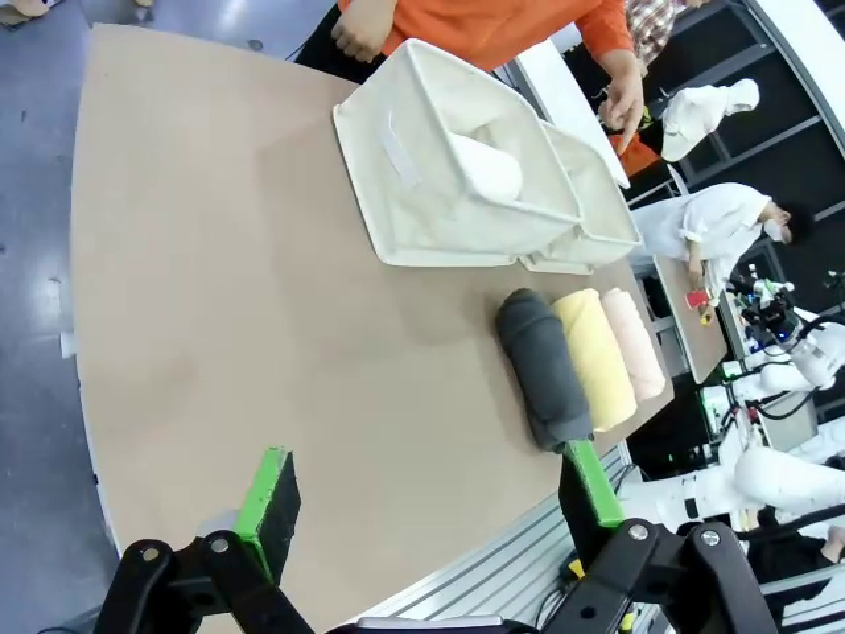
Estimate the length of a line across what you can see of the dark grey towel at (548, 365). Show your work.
Real size ≈ 7.1 cm
Edge pixels: (517, 377), (570, 358)
Apparent size = sqrt((570 - 517)^2 + (377 - 358)^2) = 56 px
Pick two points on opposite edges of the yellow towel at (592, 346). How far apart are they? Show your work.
Real size ≈ 21.0 cm
Edge pixels: (574, 293), (619, 423)
Apparent size = sqrt((619 - 574)^2 + (423 - 293)^2) = 138 px
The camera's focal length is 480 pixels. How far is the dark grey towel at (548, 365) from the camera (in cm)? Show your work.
Distance from the camera = focal length * real size / apparent size = 480 * 7.1 / 56 = 60.9 cm
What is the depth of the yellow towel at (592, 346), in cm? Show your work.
Distance from the camera = focal length * real size / apparent size = 480 * 21.0 / 138 = 73.0 cm
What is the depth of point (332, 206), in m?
0.487
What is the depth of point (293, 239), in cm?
43.5
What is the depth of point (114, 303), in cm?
29.6
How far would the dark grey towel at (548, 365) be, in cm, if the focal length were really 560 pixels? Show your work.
Distance from the camera = focal length * real size / apparent size = 560 * 7.1 / 56 = 71.0 cm
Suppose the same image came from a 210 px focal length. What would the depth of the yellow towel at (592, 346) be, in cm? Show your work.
Distance from the camera = focal length * real size / apparent size = 210 * 21.0 / 138 = 32.0 cm
